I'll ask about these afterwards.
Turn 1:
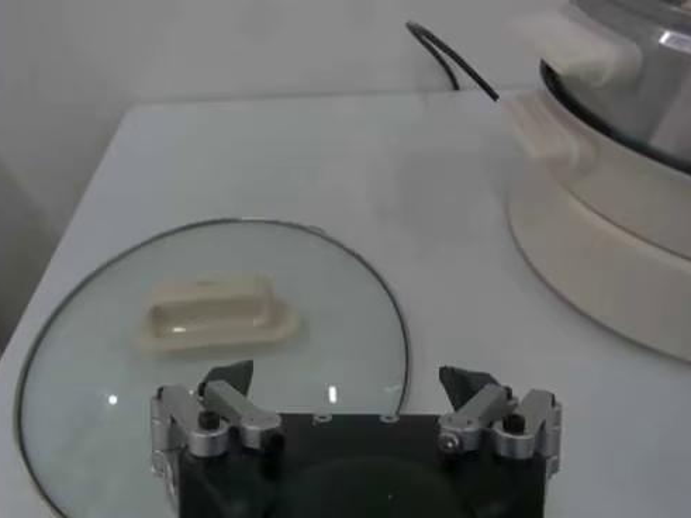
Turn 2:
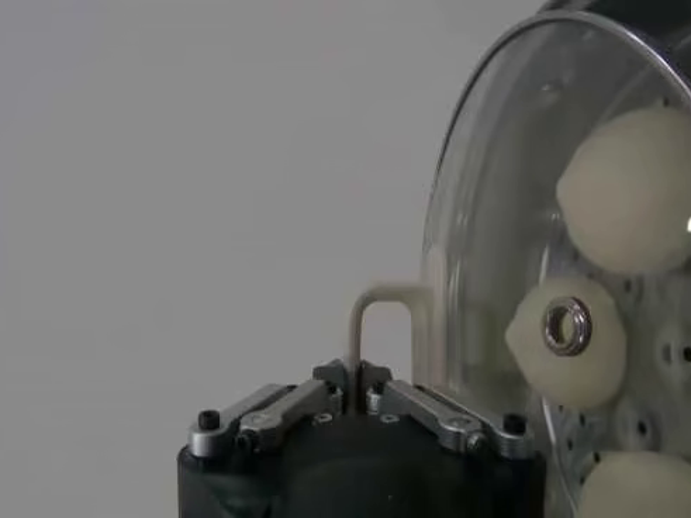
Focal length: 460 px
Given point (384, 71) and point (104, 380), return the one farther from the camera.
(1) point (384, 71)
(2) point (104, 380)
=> 1
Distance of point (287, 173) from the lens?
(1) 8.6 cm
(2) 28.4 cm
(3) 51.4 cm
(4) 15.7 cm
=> 3
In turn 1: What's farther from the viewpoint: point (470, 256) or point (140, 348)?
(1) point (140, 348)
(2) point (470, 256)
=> 2
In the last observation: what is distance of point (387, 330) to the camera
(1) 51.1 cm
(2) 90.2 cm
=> 1
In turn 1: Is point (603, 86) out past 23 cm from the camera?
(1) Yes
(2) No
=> 1
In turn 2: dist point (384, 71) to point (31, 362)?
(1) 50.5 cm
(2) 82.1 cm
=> 1
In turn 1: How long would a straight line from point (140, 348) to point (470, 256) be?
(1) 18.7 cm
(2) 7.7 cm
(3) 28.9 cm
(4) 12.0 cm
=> 3
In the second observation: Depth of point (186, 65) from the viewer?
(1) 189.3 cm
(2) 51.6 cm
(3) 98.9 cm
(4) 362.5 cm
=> 2
